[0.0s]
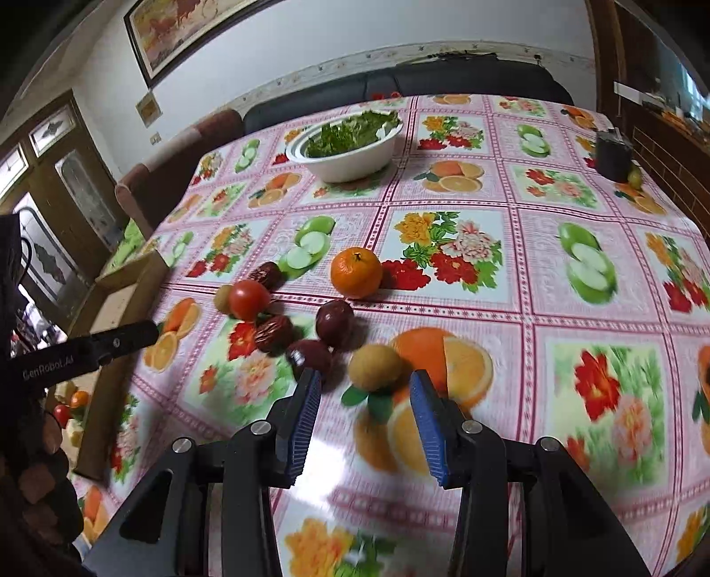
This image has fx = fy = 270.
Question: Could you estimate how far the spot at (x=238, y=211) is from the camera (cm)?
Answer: The spot at (x=238, y=211) sits about 34.3 cm away.

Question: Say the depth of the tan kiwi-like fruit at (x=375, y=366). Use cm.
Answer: 13.8 cm from the camera.

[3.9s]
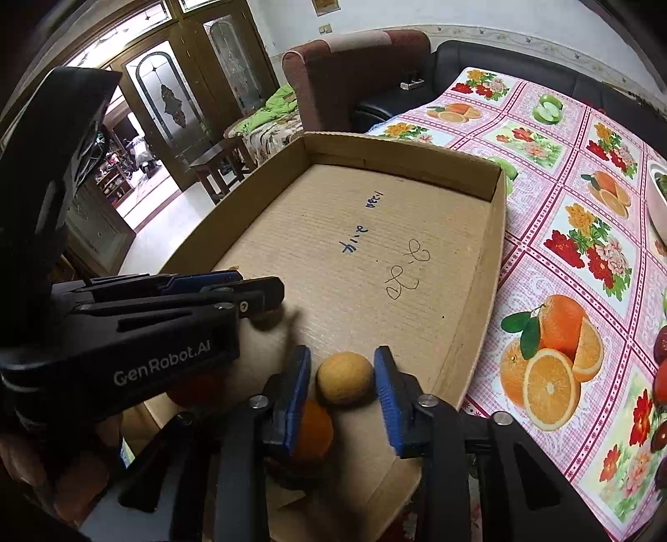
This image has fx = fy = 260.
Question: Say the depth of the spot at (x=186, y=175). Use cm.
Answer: It's roughly 230.5 cm from the lens.

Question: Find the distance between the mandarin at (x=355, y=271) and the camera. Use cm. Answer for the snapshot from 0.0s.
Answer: About 17.5 cm.

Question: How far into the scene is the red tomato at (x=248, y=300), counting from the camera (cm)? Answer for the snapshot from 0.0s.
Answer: I'd estimate 18.8 cm.

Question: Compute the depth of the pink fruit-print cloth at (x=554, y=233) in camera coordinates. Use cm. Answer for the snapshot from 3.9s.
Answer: About 15.4 cm.

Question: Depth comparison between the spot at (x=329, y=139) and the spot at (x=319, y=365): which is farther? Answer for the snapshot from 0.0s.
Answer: the spot at (x=329, y=139)

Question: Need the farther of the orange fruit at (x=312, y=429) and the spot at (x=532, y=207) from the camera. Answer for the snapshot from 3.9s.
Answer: The spot at (x=532, y=207) is the more distant one.

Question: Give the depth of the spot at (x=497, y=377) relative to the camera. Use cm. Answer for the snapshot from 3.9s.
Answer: Looks like 11.6 cm.

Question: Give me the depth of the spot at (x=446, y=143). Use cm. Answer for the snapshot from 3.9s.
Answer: About 24.6 cm from the camera.

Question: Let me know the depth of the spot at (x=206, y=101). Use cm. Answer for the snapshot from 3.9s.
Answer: It's roughly 195.4 cm from the lens.

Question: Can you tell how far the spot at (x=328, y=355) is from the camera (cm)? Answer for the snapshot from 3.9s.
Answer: Roughly 14.0 cm.

